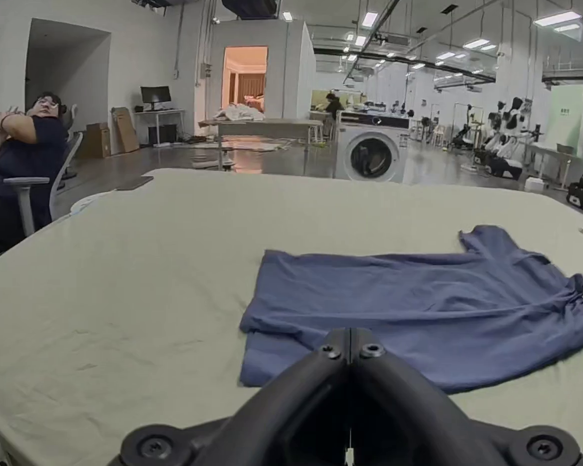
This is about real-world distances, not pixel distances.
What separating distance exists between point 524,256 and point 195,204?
90.1 centimetres

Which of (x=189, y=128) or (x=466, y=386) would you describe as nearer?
(x=466, y=386)

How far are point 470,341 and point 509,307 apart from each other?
12.8 centimetres

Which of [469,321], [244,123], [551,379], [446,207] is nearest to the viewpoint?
[551,379]

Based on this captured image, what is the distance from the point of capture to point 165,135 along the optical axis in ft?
18.514

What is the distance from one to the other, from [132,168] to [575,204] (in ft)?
22.148

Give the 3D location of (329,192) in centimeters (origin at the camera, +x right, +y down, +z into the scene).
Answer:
(13.2, -14.0, 97.1)

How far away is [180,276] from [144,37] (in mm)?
6636

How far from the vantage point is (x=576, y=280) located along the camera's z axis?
1.190 ft

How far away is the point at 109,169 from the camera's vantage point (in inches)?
146.77

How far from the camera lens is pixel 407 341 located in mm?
354

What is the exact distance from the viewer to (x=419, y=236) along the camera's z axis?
0.666 metres

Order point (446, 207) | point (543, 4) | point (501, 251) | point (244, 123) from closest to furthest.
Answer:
point (501, 251) → point (446, 207) → point (244, 123) → point (543, 4)

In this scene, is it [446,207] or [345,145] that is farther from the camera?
[345,145]

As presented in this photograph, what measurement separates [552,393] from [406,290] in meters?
0.298

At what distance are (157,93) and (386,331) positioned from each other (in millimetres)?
6501

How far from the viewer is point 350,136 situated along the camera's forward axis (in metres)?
2.169

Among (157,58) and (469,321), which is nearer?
(469,321)

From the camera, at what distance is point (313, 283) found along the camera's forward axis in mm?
492

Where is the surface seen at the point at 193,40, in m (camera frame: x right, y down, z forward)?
(-2.550, -4.396, 5.474)

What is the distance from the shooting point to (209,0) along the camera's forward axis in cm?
516.0

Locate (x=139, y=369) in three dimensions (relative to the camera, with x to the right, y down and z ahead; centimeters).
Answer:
(-20.2, 17.6, 31.1)

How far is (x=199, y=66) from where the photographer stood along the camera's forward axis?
5890 mm
